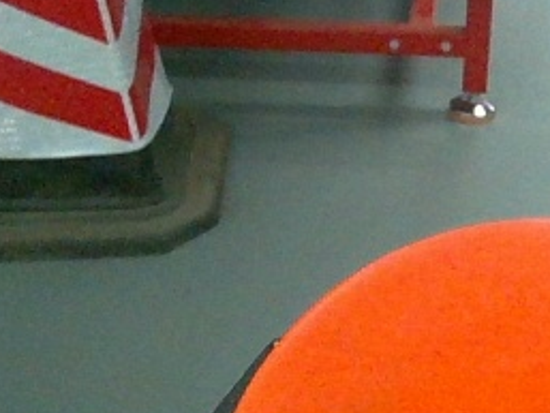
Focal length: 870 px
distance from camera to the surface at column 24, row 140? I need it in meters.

Roughly 1.131 m

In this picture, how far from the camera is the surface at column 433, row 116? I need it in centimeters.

Roughly 140.1 cm

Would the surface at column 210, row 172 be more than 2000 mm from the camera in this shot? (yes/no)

No

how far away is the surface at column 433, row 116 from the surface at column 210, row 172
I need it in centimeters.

Roughly 39.8 cm

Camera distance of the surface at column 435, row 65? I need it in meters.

Roughly 1.575 m

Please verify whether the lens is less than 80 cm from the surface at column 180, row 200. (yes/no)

No

